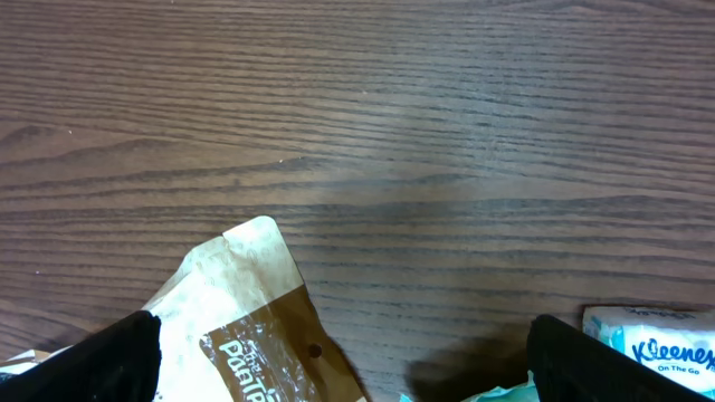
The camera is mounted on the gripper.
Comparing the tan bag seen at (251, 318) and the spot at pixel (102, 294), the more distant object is the spot at pixel (102, 294).
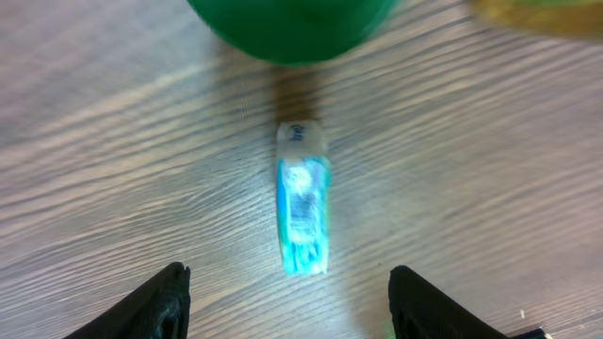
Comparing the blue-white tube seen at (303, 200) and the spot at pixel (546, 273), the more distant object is the spot at pixel (546, 273).
